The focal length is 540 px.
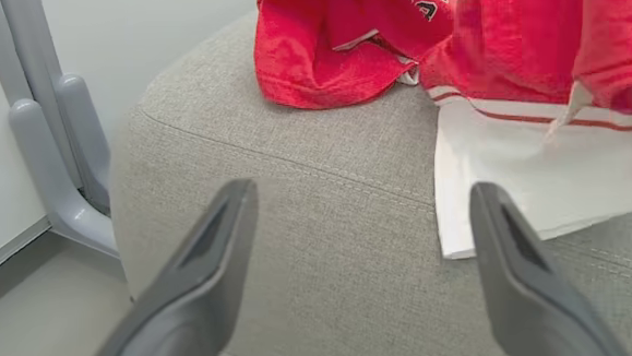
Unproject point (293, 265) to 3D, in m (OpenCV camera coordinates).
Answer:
(-0.015, 0.062, 0.383)

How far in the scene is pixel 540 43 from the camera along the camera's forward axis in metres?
0.267

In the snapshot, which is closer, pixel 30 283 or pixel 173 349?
pixel 173 349

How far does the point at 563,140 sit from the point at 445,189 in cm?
7.6

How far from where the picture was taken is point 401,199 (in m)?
0.347

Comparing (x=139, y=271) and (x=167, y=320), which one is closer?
(x=167, y=320)

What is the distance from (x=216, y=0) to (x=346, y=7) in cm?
54.4

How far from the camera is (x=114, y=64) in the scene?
741mm

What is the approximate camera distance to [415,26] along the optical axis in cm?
39.2

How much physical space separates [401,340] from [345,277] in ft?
0.190

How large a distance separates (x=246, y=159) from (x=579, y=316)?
1.086ft

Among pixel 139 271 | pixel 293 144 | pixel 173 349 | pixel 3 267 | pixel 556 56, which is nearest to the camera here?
pixel 173 349

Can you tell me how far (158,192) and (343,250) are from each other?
0.161 metres

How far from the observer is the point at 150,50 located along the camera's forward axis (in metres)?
0.792

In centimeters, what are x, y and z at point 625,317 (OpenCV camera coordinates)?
(18.2, 8.1, 29.9)

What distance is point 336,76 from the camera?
0.389 metres

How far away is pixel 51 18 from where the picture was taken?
63.7 centimetres

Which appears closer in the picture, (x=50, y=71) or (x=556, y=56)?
(x=556, y=56)

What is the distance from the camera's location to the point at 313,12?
16.32 inches

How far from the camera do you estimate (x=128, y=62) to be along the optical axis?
2.496ft

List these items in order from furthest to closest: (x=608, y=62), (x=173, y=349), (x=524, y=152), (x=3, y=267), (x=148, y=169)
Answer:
(x=3, y=267) > (x=148, y=169) > (x=524, y=152) > (x=608, y=62) > (x=173, y=349)

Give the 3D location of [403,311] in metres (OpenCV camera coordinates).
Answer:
(0.060, 0.089, 0.354)

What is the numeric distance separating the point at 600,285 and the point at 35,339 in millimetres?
613
